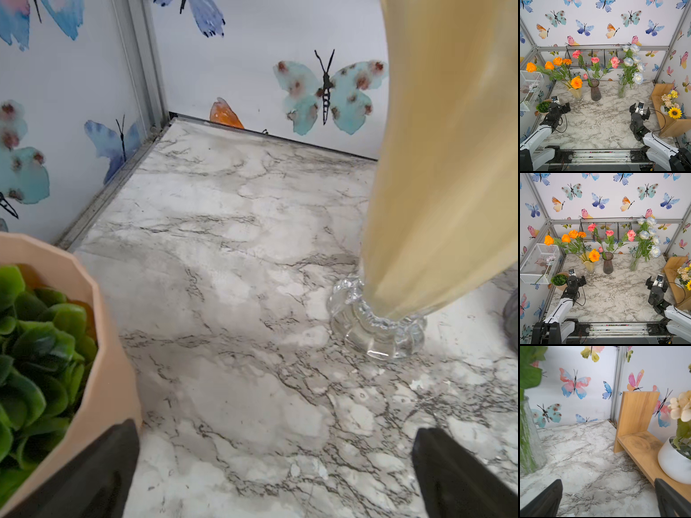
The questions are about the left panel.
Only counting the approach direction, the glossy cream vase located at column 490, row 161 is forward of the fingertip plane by 5cm.
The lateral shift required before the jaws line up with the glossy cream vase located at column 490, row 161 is 8cm to the right.
